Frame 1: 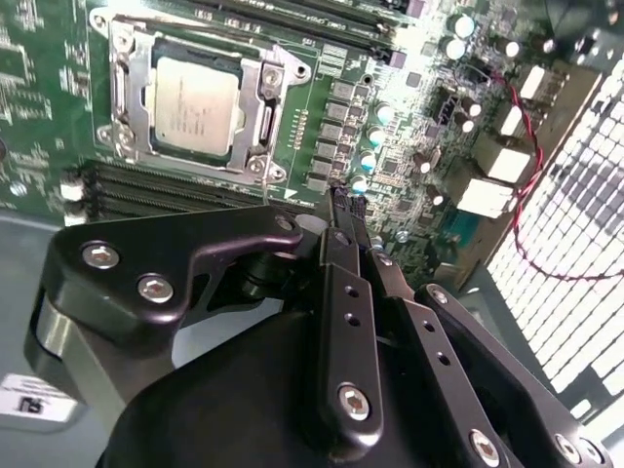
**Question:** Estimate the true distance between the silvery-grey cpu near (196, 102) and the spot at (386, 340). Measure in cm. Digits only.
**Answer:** 14.7

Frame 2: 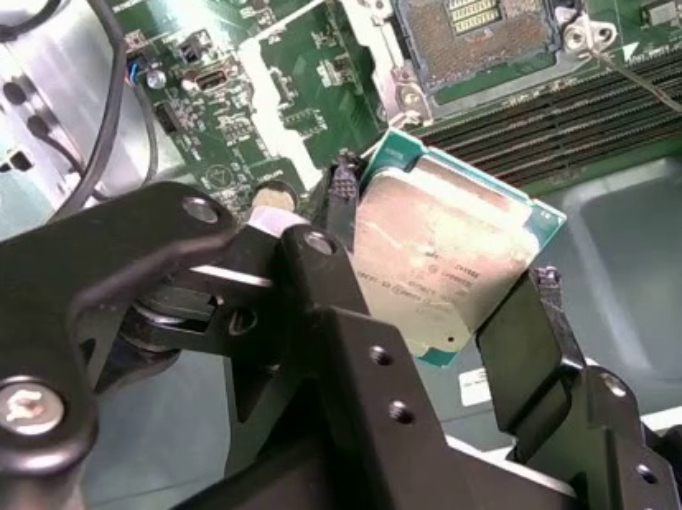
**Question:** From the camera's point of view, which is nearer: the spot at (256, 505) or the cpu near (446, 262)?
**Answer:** spot at (256, 505)

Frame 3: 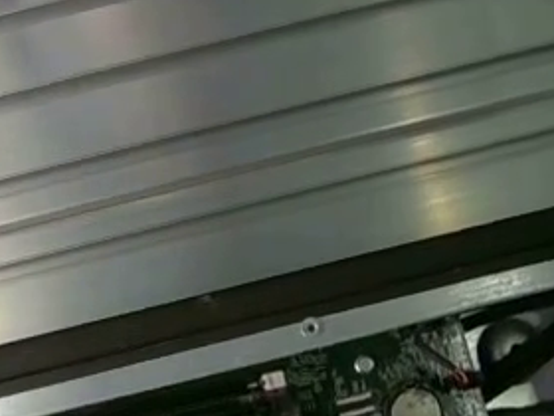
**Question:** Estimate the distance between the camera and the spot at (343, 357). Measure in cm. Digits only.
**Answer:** 33.0

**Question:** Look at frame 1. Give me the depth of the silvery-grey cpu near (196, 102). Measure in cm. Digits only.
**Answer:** 18.7

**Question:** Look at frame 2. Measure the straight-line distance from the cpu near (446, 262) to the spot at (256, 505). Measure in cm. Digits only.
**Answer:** 9.1

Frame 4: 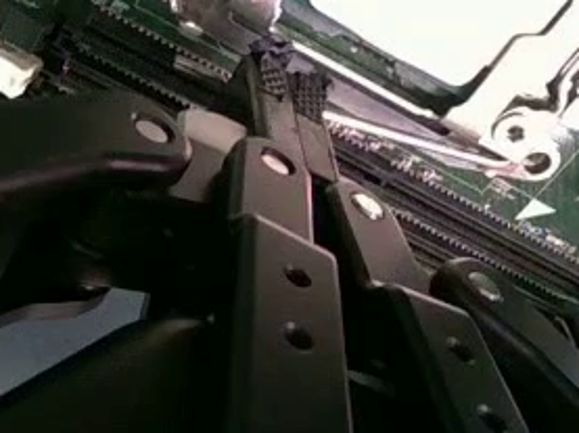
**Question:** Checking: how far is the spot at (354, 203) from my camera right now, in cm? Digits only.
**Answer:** 13.0

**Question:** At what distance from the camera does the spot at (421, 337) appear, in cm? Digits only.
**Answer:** 9.8

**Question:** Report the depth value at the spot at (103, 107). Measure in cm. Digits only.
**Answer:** 11.1

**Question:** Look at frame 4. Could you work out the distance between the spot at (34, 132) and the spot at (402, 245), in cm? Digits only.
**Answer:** 5.7

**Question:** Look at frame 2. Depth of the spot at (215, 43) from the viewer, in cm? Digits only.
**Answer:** 27.6

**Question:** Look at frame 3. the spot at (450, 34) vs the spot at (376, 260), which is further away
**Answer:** spot at (450, 34)

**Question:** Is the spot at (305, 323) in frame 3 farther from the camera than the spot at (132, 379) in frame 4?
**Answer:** Yes

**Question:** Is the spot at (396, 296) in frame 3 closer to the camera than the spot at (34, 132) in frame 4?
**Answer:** No

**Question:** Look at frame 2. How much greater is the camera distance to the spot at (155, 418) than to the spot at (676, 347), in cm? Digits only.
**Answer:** 8.4

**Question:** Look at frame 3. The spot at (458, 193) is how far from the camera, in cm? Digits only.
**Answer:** 38.2

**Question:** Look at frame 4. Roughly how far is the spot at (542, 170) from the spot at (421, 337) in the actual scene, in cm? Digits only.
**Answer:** 9.6

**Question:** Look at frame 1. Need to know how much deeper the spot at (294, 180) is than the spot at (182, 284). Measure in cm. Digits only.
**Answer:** 14.1

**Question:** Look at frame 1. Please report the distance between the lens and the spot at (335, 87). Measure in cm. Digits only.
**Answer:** 18.3

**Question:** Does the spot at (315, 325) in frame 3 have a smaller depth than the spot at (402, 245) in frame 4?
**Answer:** No

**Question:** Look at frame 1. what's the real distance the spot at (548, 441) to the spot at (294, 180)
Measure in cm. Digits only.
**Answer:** 16.6

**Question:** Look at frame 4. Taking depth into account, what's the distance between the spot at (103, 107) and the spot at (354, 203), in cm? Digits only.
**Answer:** 4.2

